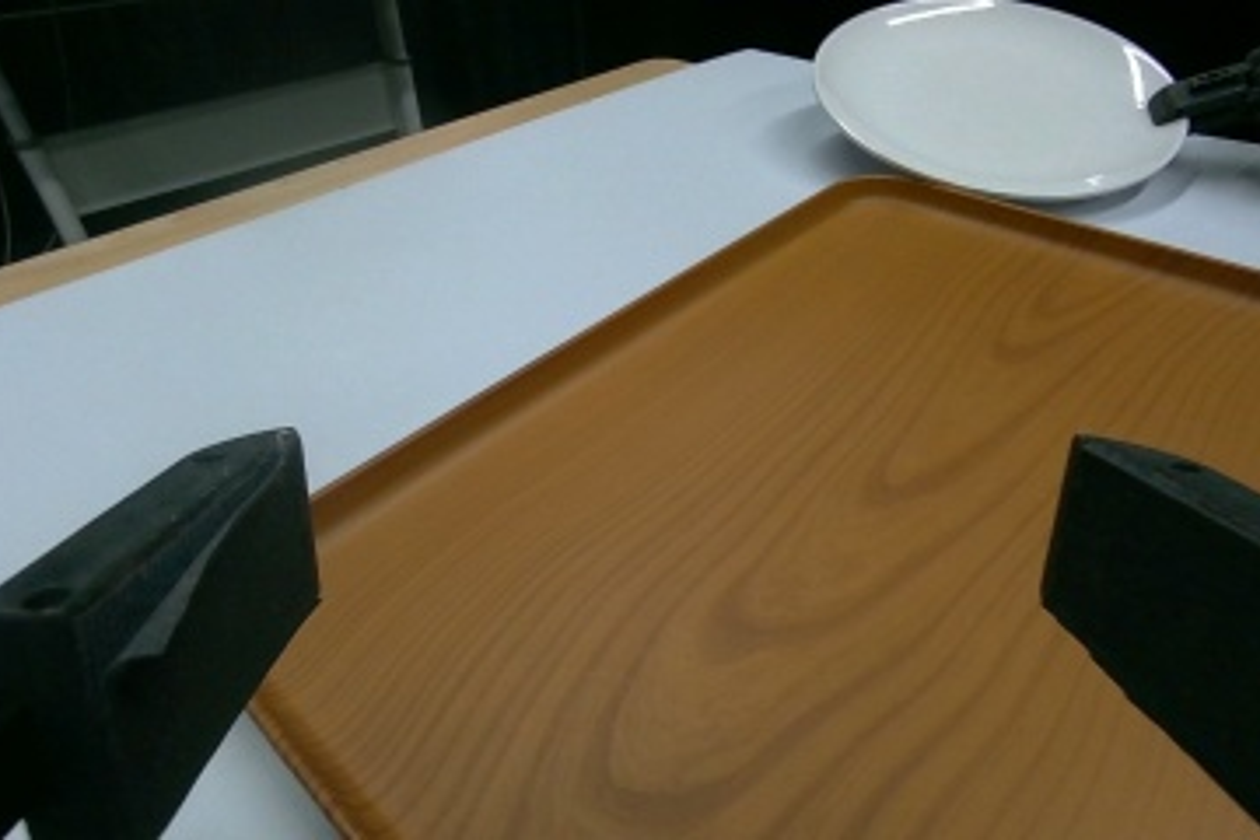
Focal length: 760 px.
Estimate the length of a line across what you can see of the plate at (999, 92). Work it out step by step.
Physical size ≈ 20.4 cm
Edge pixels: (819, 51), (1186, 143)
Apparent size = sqrt((1186 - 819)^2 + (143 - 51)^2) = 378 px
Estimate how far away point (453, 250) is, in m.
0.381
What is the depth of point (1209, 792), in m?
0.165
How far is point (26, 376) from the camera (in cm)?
30.7
